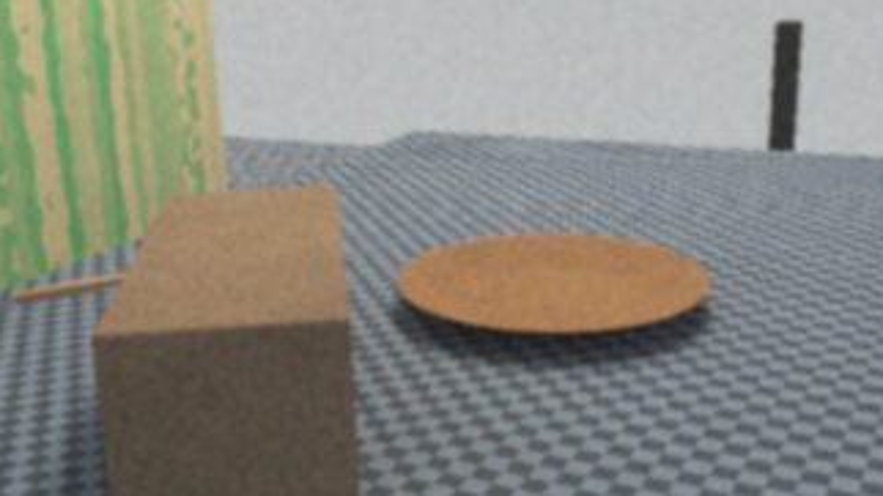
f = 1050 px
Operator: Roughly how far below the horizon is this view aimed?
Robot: roughly 17 degrees
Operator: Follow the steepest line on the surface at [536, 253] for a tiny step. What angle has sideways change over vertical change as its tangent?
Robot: roughly 68 degrees
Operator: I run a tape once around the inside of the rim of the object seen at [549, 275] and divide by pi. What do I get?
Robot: roughly 6.1 in
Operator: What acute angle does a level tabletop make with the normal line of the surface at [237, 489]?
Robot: roughly 0 degrees
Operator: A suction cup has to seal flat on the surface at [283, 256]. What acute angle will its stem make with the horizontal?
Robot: roughly 90 degrees
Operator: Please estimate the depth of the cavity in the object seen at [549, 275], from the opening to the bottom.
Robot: roughly 0.5 in
